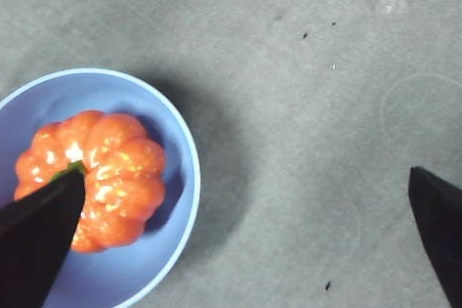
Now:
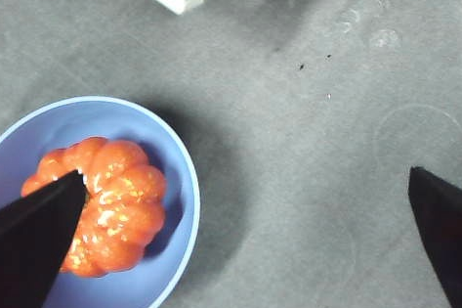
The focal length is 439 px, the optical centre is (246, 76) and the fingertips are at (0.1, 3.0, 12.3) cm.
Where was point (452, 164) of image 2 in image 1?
[461, 135]
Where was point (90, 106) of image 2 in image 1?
[84, 78]
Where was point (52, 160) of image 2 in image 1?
[46, 135]
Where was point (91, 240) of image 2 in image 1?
[89, 216]
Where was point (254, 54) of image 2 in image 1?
[255, 22]
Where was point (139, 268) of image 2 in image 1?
[139, 243]
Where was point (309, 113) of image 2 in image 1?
[312, 84]
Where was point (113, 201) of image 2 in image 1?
[111, 177]
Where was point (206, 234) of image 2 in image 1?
[207, 208]
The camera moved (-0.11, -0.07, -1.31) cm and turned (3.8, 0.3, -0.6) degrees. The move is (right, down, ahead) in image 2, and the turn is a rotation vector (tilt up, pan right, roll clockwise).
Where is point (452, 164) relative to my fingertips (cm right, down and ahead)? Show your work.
Same point in image 1: (461, 135)
Lens distortion: small
Without the rotation = (461, 135) rotated by (-3.8, -0.3, 0.6) degrees = (460, 167)
Disparity in x = 460 - 452 = 8 px, too small to triangulate
Depth by eye ≈ 30.3 cm
Right of the camera = (x - centre x) × depth / focal length = (452 - 246) × 30.3 / 439 = 14.2 cm
Down from the camera = (y - centre y) × depth / focal length = (164 - 76) × 30.3 / 439 = 6.1 cm
From the fingertips = (right, down, depth) - fingertips = (14.2, 6.1, 30.3) - (0.1, 3.0, 12.3) = (14.1, 3.1, 18.0) cm
Is that point where the fingertips would close? no
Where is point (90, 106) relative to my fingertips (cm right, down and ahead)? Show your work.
Same point in image 1: (84, 78)
Lens distortion: small
Without the rotation = (84, 78) rotated by (-3.8, -0.3, 0.6) degrees = (81, 105)
Disparity in x = 81 - 90 = -9 px, too small to triangulate
Depth by eye ≈ 27.4 cm
Right of the camera = (x - centre x) × depth / focal length = (90 - 246) × 27.4 / 439 = -9.7 cm
Down from the camera = (y - centre y) × depth / focal length = (106 - 76) × 27.4 / 439 = 1.9 cm
From the fingertips = (right, down, depth) - fingertips = (-9.7, 1.9, 27.4) - (0.1, 3.0, 12.3) = (-9.8, -1.1, 15.1) cm
Is that point where the fingertips would close? no
